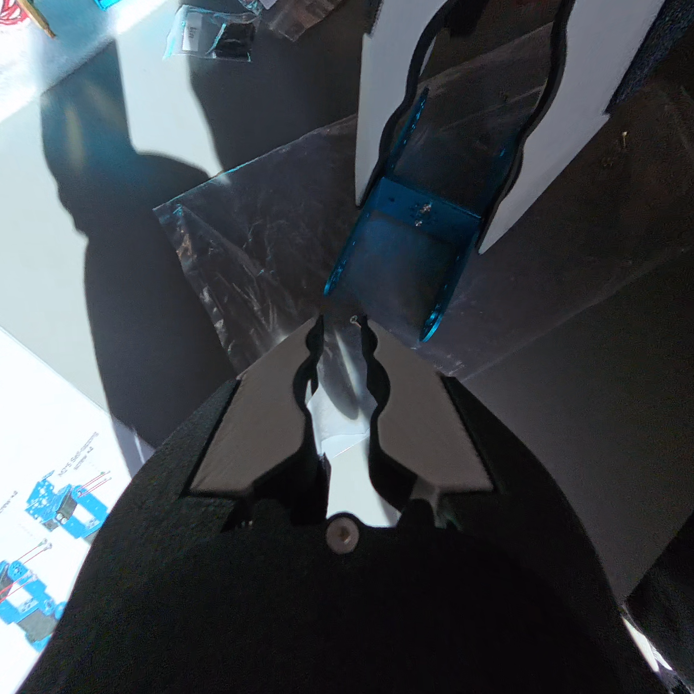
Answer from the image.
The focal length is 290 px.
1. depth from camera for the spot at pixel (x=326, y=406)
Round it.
15 cm.
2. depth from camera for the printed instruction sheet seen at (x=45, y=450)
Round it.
15 cm.
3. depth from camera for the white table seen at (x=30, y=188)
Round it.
18 cm.
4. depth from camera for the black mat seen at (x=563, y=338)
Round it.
16 cm.
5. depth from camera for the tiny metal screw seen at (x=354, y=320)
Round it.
16 cm.
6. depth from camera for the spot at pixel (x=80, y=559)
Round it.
14 cm.
